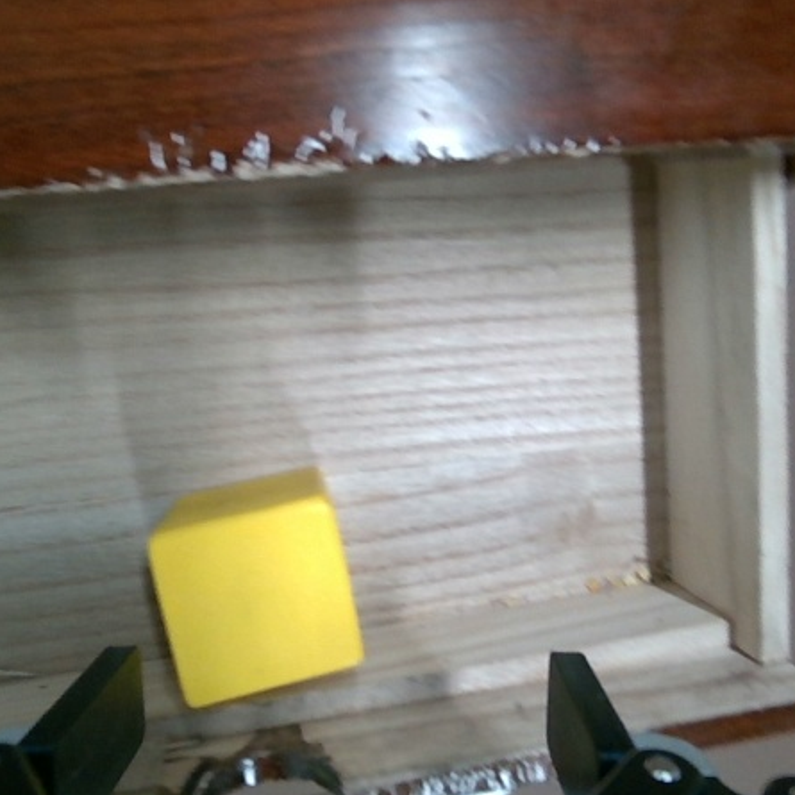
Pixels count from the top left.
For the fingers to line up with the block, the hand should shift 1.1 inches left.
The block appears at a camera distance of 7.3 inches.
From the wrist cam's viewpoint, getting the tool on the block means going up.
